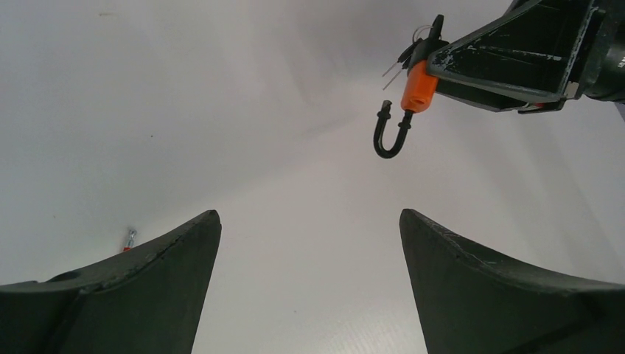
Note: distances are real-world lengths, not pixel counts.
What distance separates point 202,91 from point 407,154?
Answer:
Close to 21.3cm.
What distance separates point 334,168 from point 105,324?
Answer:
Close to 24.8cm.
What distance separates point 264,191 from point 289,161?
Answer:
Close to 3.6cm.
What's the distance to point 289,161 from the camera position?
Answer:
It's 28.9cm away.
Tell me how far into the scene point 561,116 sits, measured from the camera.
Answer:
Around 45.1cm.
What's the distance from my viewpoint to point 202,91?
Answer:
27.6cm, roughly.
